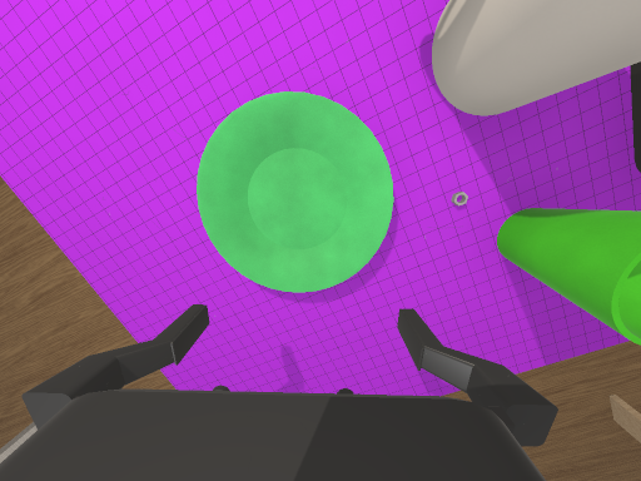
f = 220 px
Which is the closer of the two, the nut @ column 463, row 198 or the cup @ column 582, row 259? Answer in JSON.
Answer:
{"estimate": "cup"}
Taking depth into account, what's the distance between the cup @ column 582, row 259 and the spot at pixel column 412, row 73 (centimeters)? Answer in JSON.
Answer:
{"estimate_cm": 15.4}
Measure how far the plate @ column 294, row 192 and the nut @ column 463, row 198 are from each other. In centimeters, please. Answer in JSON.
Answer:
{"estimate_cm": 13.6}
